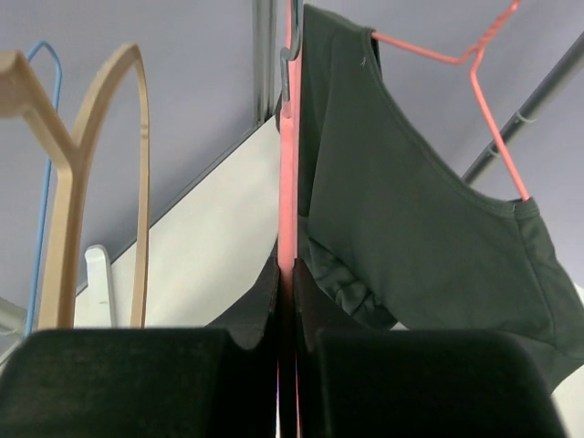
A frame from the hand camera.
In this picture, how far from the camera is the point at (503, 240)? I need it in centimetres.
Somewhere near 26.7 centimetres.
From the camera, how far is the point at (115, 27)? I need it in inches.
Estimated at 15.9 inches.
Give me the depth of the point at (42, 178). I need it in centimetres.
Maybe 43.5 centimetres.
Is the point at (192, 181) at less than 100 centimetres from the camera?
Yep.
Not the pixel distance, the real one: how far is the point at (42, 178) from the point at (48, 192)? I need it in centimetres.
Estimated: 2.5 centimetres.
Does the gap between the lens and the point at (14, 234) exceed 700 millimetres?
Nope.
